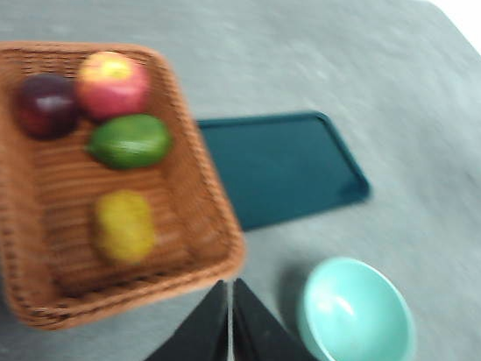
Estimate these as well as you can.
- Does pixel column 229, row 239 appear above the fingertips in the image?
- yes
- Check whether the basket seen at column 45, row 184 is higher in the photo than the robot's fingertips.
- yes
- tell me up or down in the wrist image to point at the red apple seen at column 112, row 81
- up
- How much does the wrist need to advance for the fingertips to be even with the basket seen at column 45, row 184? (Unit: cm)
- 26.3 centimetres
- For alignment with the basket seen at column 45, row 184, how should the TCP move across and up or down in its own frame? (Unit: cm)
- 18.1 centimetres left; 5.5 centimetres down
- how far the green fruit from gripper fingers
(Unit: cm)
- 30.0 centimetres
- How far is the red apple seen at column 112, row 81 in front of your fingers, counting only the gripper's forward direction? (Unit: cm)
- 30.9 centimetres
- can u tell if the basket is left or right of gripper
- left
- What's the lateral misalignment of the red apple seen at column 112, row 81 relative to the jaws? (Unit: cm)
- 12.0 centimetres left
